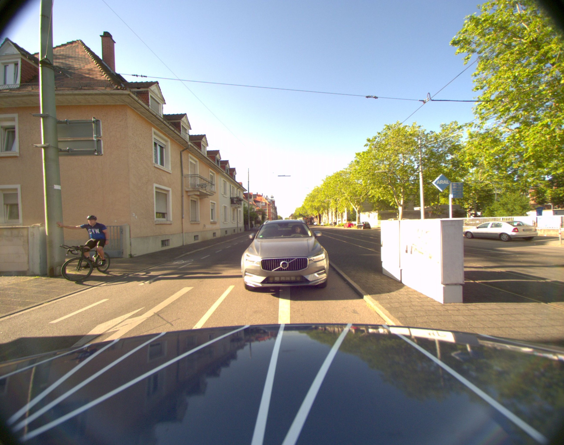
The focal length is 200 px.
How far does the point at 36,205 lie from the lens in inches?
364

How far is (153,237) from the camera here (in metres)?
11.0

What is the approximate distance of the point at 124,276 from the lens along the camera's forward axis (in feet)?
22.4

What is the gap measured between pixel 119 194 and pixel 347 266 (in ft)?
34.5

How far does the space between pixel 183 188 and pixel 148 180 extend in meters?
3.76

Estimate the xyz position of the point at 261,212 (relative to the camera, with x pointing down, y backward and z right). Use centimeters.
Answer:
(-379, -6145, -673)

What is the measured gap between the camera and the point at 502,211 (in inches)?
864

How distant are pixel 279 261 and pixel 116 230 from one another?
9.33m

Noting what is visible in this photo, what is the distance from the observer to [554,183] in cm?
4105

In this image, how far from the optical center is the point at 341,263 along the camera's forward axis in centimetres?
730

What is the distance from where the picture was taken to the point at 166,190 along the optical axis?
1218cm

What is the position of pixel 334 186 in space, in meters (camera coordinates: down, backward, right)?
(-8.99, -46.10, 11.92)

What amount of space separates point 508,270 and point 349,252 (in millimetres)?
5219

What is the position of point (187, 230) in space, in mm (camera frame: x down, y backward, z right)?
(440, -14669, -7113)

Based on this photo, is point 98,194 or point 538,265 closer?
point 538,265

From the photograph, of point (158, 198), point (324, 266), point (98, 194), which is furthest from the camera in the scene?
point (158, 198)

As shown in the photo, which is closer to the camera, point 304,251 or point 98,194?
point 304,251

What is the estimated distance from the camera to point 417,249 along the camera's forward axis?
376 cm

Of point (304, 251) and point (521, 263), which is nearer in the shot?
point (304, 251)

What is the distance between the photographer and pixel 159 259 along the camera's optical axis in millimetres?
9671

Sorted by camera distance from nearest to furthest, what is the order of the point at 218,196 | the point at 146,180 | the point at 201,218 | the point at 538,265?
the point at 538,265, the point at 146,180, the point at 201,218, the point at 218,196

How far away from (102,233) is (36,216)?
6308 millimetres

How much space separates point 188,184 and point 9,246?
32.4 ft
